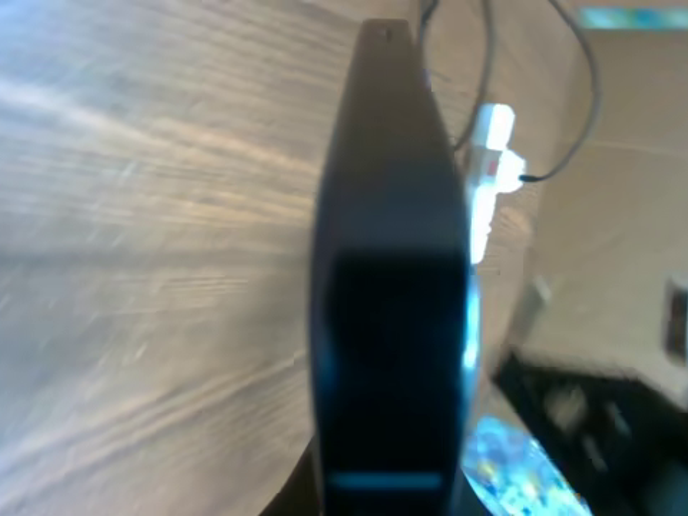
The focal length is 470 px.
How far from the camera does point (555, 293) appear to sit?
89.8 cm

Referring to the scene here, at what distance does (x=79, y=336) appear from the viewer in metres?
0.252

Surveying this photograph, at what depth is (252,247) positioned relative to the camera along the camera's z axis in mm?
331

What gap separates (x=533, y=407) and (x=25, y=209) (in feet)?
0.855

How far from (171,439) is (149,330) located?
0.084 m

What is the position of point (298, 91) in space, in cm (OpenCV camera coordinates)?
(-3.1, -11.6, 32.7)

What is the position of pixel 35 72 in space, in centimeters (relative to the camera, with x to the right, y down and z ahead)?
(-13.1, -7.9, 21.0)

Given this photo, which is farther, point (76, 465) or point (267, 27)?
point (267, 27)

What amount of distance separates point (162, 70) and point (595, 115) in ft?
2.784

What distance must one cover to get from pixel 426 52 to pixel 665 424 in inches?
14.58

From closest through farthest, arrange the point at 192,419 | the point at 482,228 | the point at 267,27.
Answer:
1. the point at 267,27
2. the point at 192,419
3. the point at 482,228

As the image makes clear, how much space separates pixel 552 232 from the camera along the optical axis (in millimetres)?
900

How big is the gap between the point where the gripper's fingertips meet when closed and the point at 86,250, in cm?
20.6

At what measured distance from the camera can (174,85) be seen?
10.16 inches

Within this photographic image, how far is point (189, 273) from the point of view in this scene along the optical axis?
0.296 m

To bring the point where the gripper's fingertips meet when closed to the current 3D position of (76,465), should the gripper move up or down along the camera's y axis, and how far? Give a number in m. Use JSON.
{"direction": "down", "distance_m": 0.081}

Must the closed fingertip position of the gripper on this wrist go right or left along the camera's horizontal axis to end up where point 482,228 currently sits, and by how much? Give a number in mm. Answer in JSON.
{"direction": "right", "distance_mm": 177}

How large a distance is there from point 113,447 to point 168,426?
0.035 m

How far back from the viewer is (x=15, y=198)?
215 mm

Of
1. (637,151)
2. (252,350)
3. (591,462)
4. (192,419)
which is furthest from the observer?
(637,151)

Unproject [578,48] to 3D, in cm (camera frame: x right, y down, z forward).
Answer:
(44.1, -39.6, 83.5)

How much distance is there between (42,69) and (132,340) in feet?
0.474

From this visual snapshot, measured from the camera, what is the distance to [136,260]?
0.873 feet

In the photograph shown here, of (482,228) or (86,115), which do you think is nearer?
(86,115)

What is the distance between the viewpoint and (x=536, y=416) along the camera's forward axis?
0.760ft

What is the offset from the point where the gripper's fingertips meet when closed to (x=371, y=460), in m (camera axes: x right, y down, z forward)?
(-0.005, -0.011, -0.042)

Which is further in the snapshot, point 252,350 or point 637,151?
point 637,151
